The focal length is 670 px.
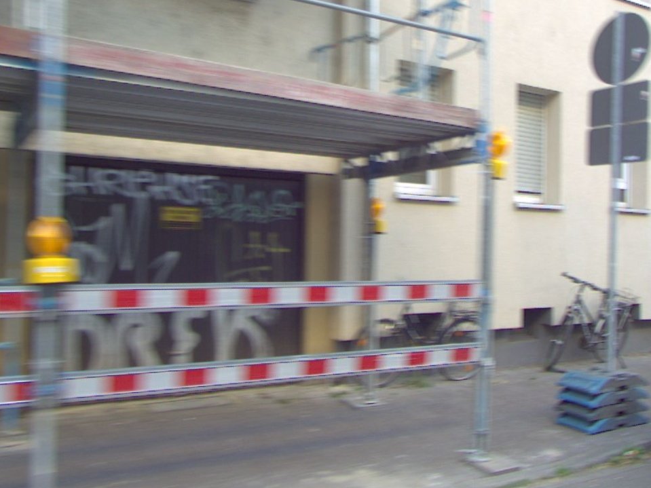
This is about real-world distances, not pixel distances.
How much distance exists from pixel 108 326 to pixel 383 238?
9.63ft

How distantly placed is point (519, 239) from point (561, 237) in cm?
79

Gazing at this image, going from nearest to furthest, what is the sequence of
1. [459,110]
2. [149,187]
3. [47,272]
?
[47,272] < [149,187] < [459,110]

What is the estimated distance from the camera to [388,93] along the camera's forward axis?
7135 millimetres

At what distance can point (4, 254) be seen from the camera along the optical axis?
529 cm

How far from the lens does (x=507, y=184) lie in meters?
8.09

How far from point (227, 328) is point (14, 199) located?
2.37 m

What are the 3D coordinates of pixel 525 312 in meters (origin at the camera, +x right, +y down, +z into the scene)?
(2.60, 0.86, 8.75)

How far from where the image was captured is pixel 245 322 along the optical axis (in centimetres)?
650

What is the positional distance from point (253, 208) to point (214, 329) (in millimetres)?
1206

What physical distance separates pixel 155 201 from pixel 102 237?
22.3 inches

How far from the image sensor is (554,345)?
8008 mm

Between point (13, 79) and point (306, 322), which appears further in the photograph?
point (306, 322)

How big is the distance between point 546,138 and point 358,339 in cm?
385

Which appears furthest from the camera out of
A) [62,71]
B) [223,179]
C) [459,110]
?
[459,110]

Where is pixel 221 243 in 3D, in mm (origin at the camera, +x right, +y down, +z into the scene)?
(-997, -5, 6362)

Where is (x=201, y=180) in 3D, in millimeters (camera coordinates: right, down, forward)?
(-1181, -582, 6313)

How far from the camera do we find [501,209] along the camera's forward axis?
26.4 ft

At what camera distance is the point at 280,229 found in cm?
671

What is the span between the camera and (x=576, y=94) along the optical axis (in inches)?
345

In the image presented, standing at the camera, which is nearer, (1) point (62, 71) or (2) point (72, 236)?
(1) point (62, 71)

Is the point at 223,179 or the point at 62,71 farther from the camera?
the point at 223,179

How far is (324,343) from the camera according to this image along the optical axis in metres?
6.92
